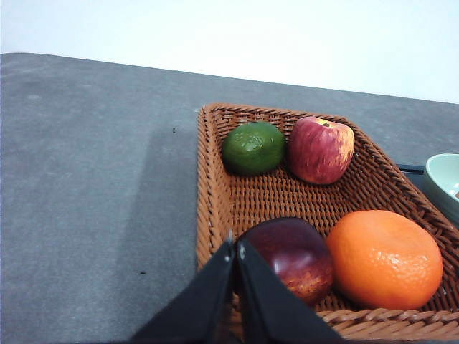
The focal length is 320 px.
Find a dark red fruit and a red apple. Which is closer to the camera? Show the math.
Dark red fruit: at (290, 256), depth ≈ 19.6 cm
Red apple: at (320, 150), depth ≈ 33.5 cm
Compare the depths: 19.6 < 33.5
Closer to the camera: dark red fruit
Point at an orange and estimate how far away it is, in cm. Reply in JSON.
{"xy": [384, 258], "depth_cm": 20.9}
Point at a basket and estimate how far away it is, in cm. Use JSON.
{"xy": [209, 179], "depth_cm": 25.6}
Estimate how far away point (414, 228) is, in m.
0.232
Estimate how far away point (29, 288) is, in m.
0.227
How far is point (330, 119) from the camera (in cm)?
41.5
